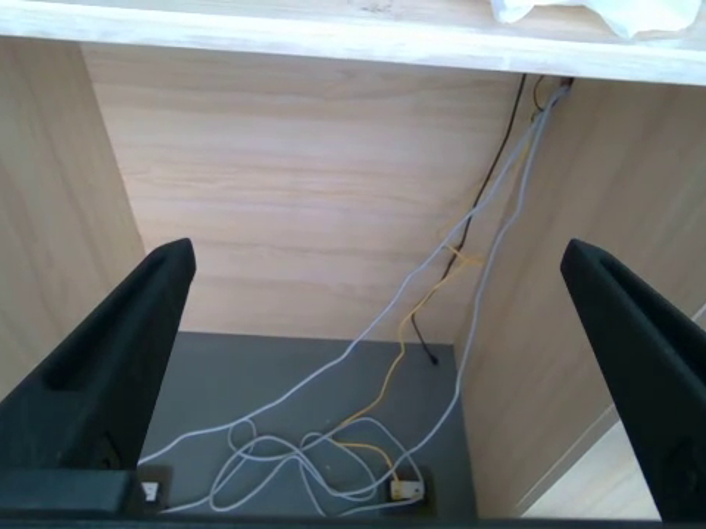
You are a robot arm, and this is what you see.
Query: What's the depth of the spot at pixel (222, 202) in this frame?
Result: approx. 1022 mm
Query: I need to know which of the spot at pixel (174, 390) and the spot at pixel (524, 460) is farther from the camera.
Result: the spot at pixel (174, 390)
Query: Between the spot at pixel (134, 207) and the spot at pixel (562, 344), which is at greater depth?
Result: the spot at pixel (134, 207)
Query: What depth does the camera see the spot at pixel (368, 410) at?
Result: approx. 1202 mm
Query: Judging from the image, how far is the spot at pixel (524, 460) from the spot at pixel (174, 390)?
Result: approx. 814 mm
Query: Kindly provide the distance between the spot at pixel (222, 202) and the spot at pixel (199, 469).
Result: approx. 590 mm
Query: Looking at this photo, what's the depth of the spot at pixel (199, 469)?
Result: approx. 1091 mm
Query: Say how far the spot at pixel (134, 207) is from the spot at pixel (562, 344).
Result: approx. 851 mm
